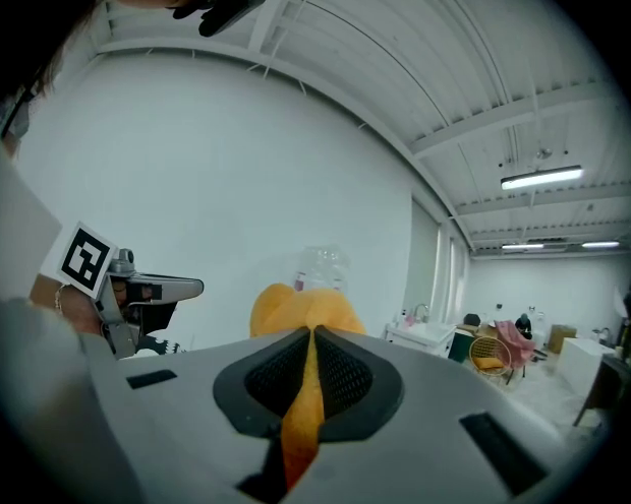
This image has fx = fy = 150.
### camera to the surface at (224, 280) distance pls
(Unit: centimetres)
approx. 74.6 cm

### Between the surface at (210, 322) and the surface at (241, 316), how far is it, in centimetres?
approx. 17.9 cm

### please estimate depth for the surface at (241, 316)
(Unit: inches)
approx. 30.6 in

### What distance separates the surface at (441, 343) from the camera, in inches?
approx. 43.2 in

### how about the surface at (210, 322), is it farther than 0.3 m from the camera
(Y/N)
Y

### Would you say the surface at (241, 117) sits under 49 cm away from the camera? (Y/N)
N

